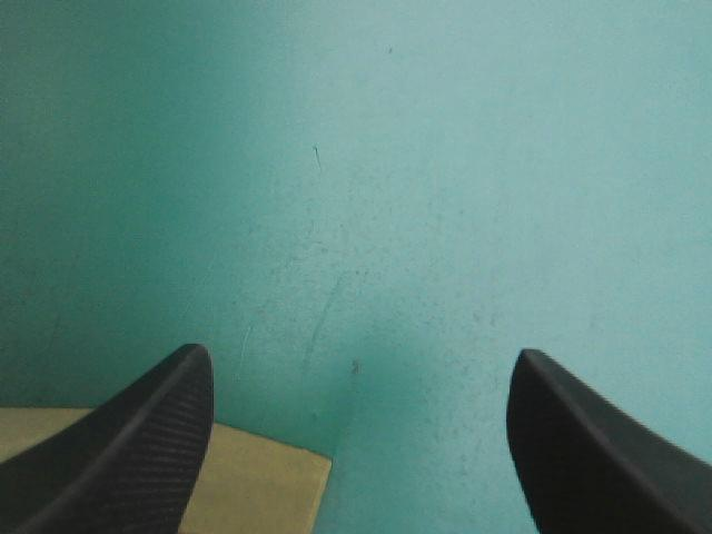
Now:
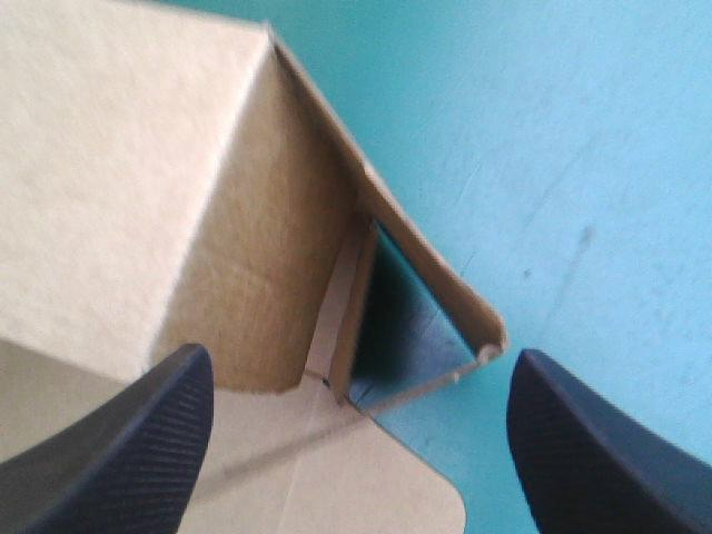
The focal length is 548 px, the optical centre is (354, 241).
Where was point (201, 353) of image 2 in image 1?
on the gripper
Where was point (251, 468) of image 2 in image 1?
out of view
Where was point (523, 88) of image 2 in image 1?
[272, 244]
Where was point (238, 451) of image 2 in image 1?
out of view
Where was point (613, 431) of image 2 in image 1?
on the gripper
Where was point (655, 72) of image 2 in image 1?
[375, 211]
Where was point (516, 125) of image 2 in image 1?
[274, 278]
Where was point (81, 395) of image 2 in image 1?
out of view
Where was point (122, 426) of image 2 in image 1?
on the gripper
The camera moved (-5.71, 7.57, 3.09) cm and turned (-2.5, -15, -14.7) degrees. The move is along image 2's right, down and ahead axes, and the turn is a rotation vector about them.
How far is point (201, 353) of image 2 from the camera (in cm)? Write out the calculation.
In image 1: it moves with the camera, so can't triangulate
Depth by eye ≈ 11.4 cm
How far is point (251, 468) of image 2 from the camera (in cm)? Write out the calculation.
In image 1: out of view, so can't triangulate
Depth by eye ≈ 33.2 cm
